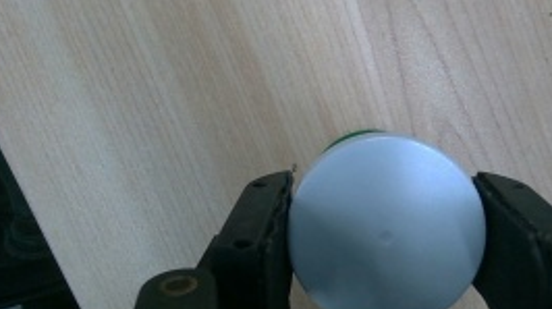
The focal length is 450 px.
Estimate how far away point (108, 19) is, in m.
0.136
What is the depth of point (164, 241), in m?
0.145
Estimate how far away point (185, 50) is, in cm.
13.7
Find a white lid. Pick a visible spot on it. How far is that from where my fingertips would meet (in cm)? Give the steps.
Where the fingertips would meet: pixel (379, 204), depth ≈ 11.2 cm
White lid: pixel (384, 212), depth ≈ 8.4 cm
Ahead = object depth - fingertip depth = 8.4 - 11.2 = -2.8 cm
Right of the fingertips ≈ -0.1 cm
Down from the fingertips ≈ 0.0 cm
Total distance = √(ahead² + right² + down²) = √((-2.8)² + (-0.1)² + 0.0²) = 2.8 cm
